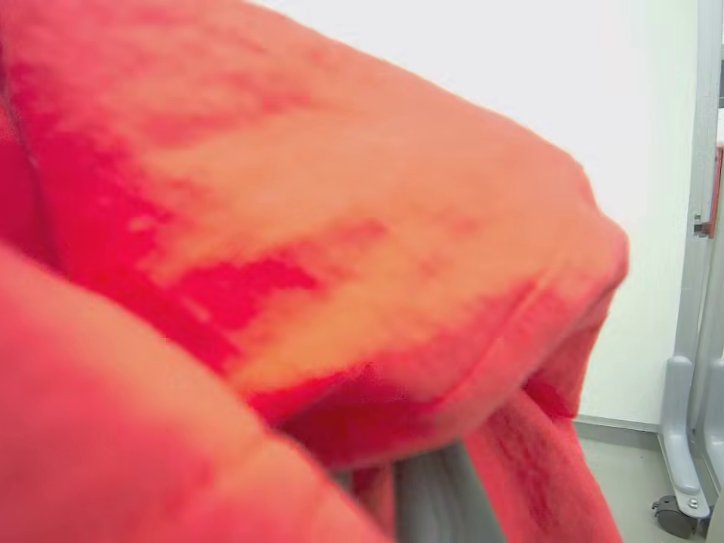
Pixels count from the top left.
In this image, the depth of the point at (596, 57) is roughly 24.2in.
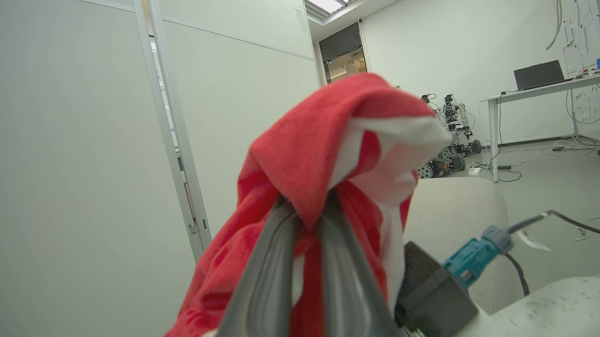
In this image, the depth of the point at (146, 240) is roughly 27.3in.
